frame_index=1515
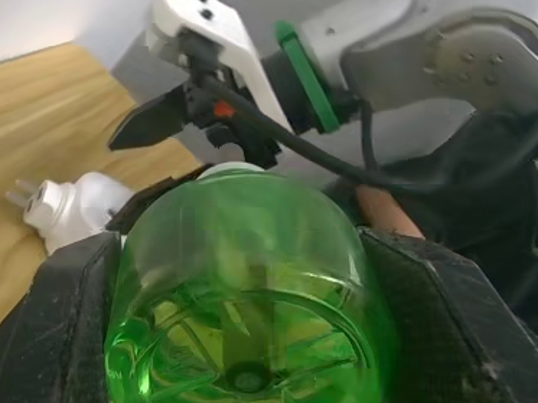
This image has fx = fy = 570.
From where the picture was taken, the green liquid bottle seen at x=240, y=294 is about 78 mm away.
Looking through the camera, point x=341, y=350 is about 84 mm away.
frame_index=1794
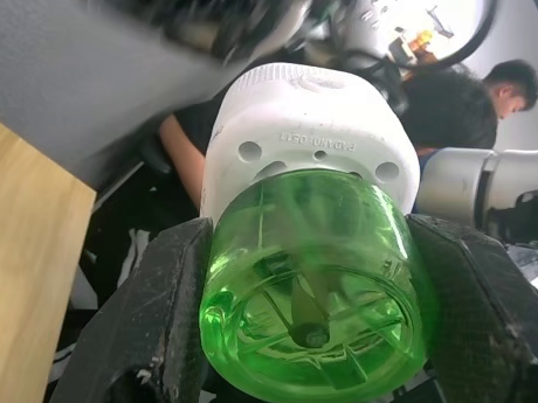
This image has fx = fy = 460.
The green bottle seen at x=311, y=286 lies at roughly 81 mm from the camera.
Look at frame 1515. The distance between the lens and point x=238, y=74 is 270 mm.
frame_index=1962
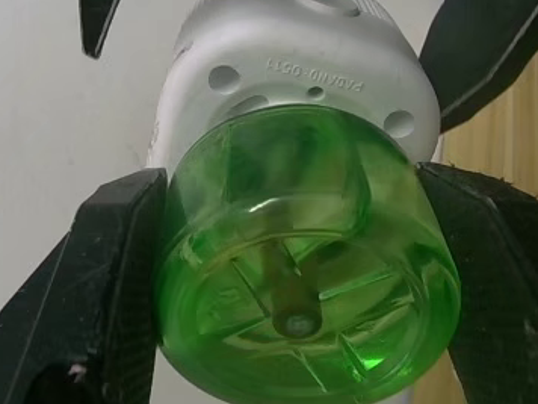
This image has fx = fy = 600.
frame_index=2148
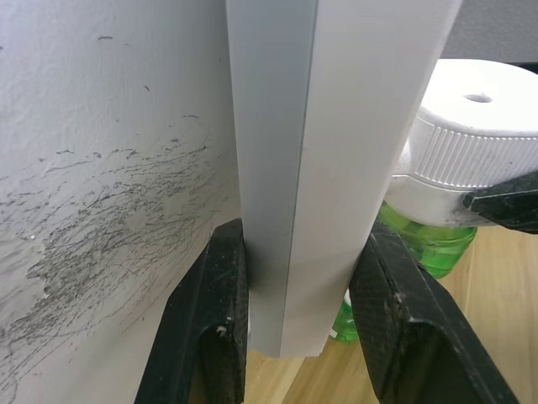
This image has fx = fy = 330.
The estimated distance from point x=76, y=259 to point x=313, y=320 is 68 mm.
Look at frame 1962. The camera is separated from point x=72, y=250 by 71 mm.
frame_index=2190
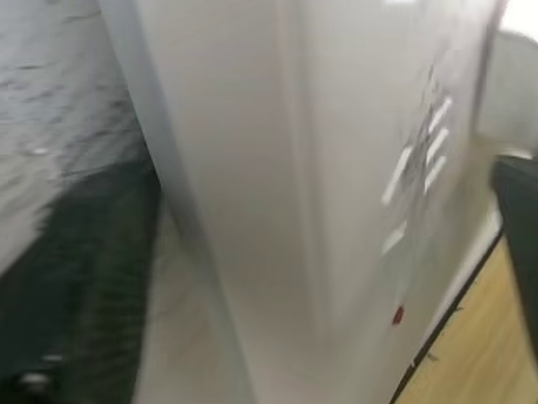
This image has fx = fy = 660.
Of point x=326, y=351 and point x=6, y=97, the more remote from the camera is point x=326, y=351.
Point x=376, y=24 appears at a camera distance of 70 mm.
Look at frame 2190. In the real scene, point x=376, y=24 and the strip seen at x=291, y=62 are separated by 14 mm, point to point.
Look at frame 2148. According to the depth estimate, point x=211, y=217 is 143 mm from the camera.
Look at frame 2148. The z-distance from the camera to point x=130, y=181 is 95 mm.
